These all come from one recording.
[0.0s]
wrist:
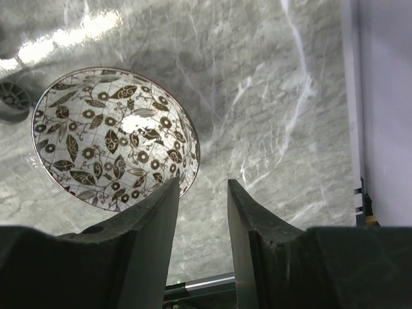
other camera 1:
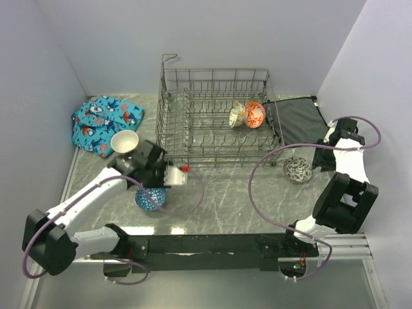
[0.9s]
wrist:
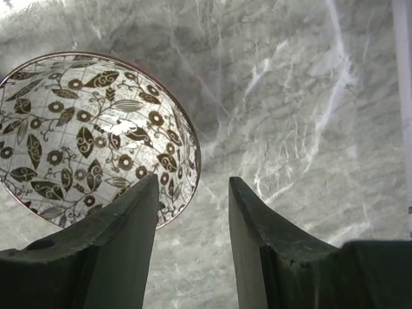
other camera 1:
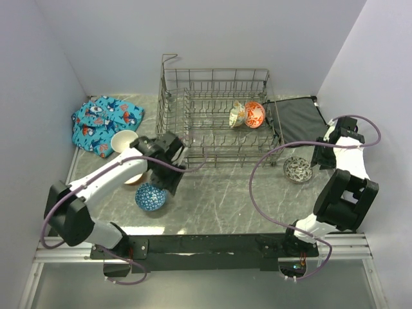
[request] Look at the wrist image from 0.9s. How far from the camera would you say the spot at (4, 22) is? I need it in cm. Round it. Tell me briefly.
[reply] It's roughly 20 cm from the lens.
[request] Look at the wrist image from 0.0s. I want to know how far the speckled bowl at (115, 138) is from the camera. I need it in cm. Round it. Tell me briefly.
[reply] Somewhere near 23 cm.
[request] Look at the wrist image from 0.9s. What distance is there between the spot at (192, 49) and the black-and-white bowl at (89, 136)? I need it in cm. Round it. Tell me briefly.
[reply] 9 cm
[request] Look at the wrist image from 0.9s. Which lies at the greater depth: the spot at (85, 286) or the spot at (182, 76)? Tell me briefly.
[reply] The spot at (182, 76) lies farther out.
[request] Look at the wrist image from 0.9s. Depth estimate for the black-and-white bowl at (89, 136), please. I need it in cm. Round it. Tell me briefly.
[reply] Close to 23 cm.
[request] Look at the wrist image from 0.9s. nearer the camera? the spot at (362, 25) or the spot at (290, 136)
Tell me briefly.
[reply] It looks like the spot at (362, 25) is nearer.
